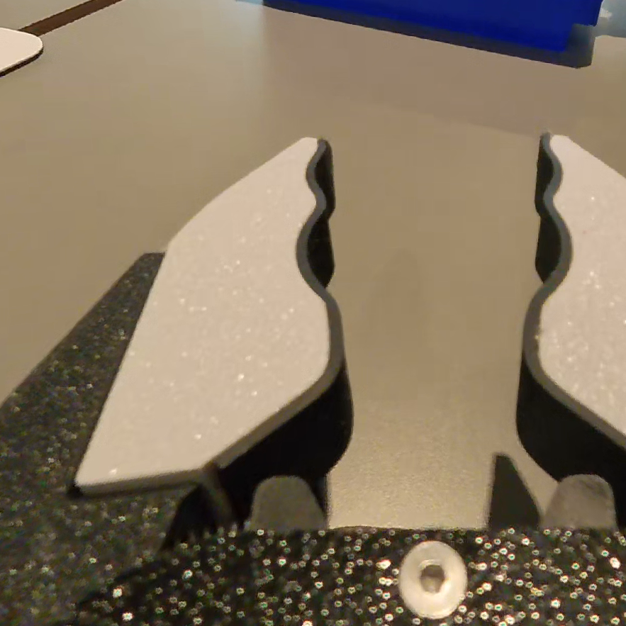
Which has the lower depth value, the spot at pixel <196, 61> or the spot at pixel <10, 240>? spot at pixel <10, 240>
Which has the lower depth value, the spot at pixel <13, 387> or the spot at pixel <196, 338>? spot at pixel <196, 338>
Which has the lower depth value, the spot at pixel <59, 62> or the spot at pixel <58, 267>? spot at pixel <58, 267>
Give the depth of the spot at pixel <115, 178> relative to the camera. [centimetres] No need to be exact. 30
